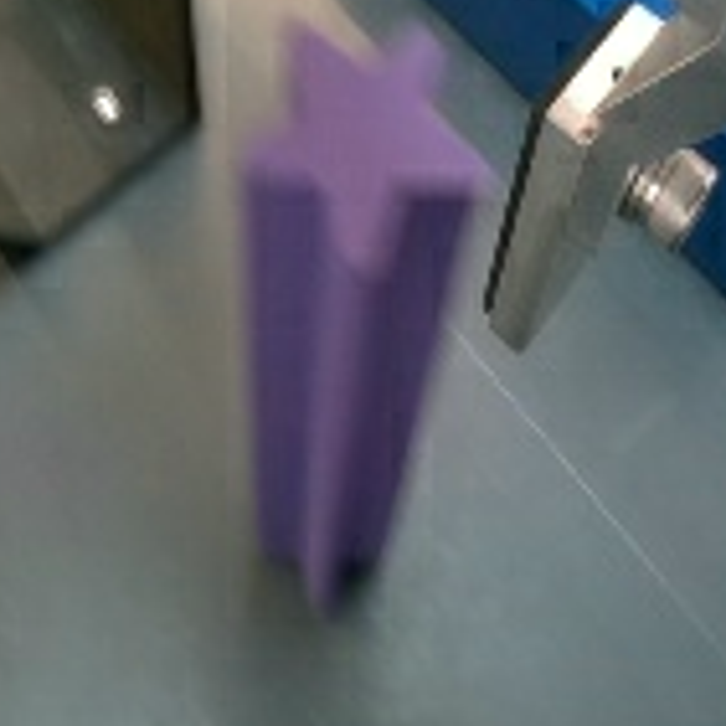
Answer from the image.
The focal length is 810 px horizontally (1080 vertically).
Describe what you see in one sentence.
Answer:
A tall purple star-shaped block stands upright on a grey surface, with a metal gripper finger to its right, a dark metallic object at the upper left and something blue in the upper right.
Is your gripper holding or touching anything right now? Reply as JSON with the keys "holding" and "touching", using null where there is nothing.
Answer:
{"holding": null, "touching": null}
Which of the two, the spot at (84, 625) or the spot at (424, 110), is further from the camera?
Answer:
The spot at (84, 625) is the more distant one.
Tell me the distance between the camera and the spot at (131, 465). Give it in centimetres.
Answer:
27.0cm from the camera.
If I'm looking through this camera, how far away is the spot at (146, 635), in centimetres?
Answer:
Its depth is about 25.2cm.
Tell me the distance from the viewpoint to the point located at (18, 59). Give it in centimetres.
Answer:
Depth: 32.1cm.
